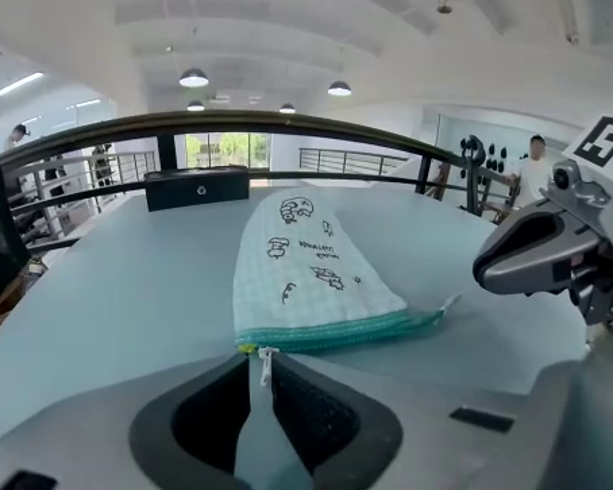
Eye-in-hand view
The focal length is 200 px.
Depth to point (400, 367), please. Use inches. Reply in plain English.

Measured from the camera, point (400, 367) is 5.4 in away.

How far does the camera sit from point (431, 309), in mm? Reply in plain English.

Point (431, 309) has a depth from the camera of 203 mm.

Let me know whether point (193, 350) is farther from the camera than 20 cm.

No

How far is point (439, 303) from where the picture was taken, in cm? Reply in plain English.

The camera sees point (439, 303) at a depth of 21.6 cm.

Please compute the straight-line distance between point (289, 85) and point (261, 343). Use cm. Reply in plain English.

The distance separating point (289, 85) and point (261, 343) is roughly 687.3 cm.

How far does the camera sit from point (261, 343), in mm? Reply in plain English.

In this image, the depth of point (261, 343) is roughly 132 mm.

